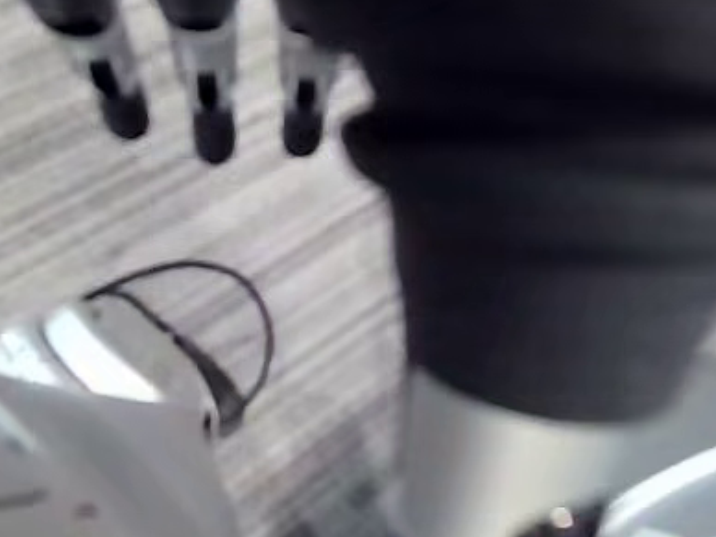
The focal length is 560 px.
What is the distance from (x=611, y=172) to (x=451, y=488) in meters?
0.042

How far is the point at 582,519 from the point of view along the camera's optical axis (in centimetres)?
7.1

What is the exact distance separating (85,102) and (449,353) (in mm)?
599

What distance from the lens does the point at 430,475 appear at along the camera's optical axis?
75mm

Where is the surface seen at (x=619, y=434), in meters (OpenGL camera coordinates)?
(0.028, -0.018, -0.065)

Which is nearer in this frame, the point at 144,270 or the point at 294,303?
the point at 144,270

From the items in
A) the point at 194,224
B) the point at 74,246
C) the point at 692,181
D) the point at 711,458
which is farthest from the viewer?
the point at 194,224

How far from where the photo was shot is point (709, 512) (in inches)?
17.57

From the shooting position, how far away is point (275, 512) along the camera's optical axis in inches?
22.50

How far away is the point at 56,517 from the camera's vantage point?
0.086m

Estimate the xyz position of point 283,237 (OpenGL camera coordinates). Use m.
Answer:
(-0.084, 0.036, -0.618)

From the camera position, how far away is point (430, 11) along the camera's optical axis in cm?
5.4

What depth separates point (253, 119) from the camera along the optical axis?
62.4cm

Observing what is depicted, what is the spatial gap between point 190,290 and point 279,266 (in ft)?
0.331

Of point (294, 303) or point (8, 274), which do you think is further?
point (294, 303)

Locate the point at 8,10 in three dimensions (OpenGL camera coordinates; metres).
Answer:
(-0.358, 0.266, -0.531)

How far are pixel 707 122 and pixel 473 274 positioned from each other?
0.023 m

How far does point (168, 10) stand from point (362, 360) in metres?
0.547

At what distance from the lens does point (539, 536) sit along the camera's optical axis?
0.070m

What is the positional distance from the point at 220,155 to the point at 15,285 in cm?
43.8

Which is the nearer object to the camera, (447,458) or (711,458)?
(447,458)

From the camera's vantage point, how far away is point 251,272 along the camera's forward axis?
0.599m

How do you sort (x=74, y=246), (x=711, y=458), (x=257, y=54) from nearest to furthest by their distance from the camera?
(x=711, y=458)
(x=74, y=246)
(x=257, y=54)
